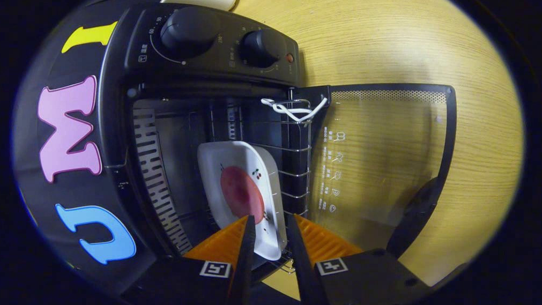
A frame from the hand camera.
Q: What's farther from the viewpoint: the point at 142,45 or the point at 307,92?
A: point at 307,92
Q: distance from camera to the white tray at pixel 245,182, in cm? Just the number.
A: 18.0
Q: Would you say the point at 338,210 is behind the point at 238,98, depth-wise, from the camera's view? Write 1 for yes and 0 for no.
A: 1
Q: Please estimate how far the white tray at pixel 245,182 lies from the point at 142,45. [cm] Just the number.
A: 16.6
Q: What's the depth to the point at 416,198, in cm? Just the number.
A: 13.0
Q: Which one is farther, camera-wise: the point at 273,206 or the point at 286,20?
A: point at 286,20
